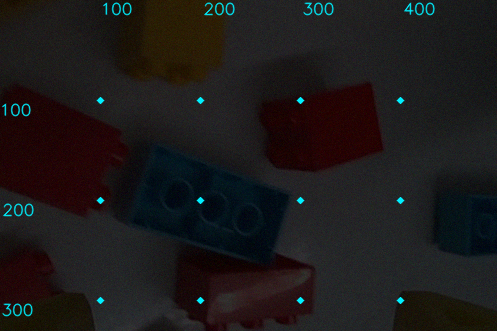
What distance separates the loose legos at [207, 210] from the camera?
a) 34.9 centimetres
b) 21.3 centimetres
b) 21.3 centimetres
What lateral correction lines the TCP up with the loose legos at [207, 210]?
1.3 centimetres left
